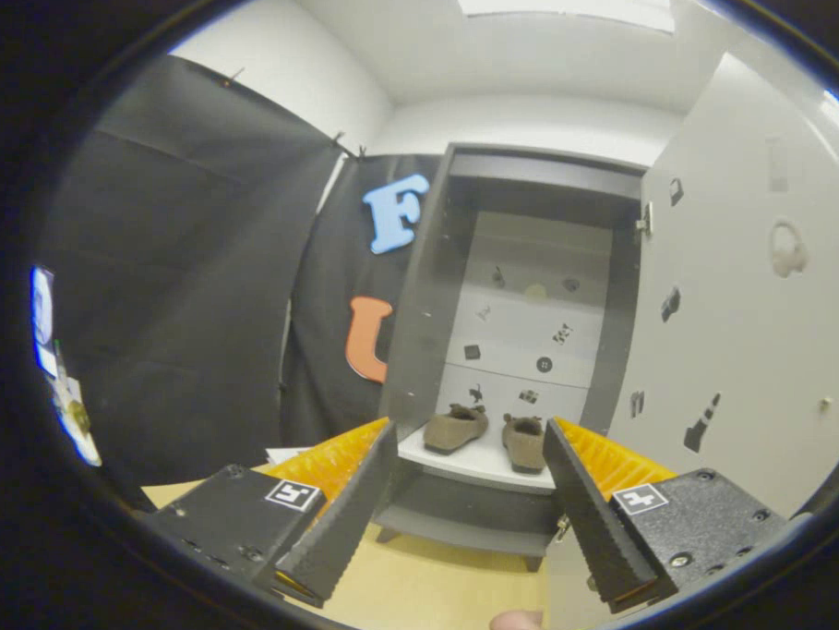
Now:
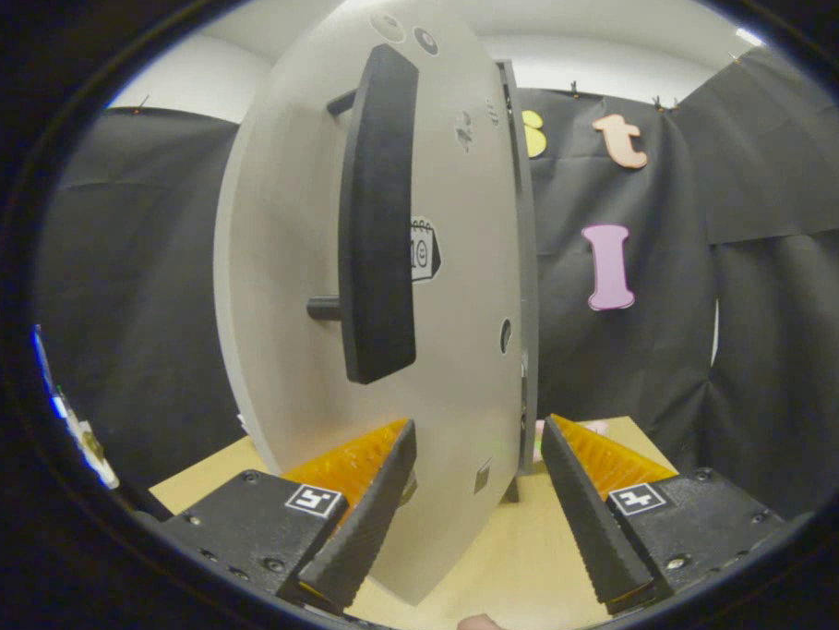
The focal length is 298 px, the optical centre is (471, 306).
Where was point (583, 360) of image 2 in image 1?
hidden
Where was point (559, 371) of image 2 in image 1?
hidden
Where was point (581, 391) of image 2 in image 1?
hidden
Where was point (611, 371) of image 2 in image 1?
hidden
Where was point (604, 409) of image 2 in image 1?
hidden
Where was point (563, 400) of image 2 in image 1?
hidden
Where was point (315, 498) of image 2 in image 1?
on the gripper
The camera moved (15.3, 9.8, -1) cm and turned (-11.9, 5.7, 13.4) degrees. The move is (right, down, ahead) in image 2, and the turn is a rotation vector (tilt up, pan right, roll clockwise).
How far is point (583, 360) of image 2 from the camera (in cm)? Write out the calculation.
Match in image 1: hidden, so can't triangulate
Estimated depth ≈ 86.0 cm
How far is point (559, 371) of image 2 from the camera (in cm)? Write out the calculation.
Match in image 1: hidden, so can't triangulate
Estimated depth ≈ 87.8 cm
